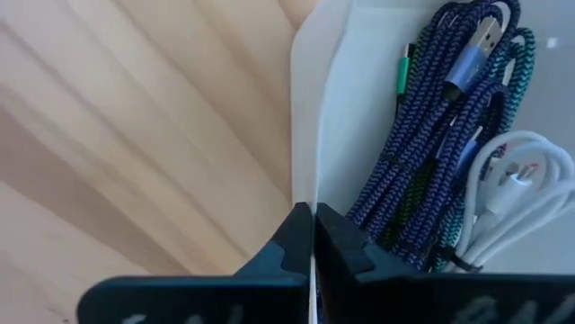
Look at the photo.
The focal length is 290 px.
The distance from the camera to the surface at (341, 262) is 6.8 centimeters.
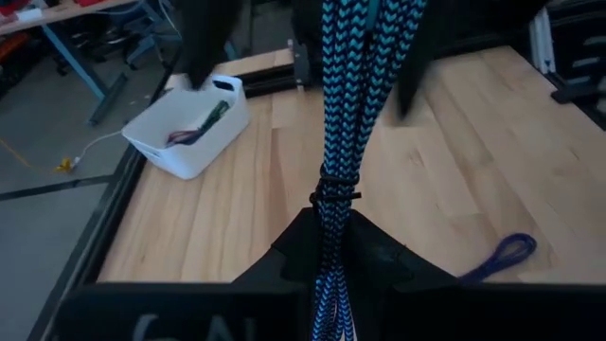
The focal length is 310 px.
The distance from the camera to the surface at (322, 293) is 10.2 centimeters.
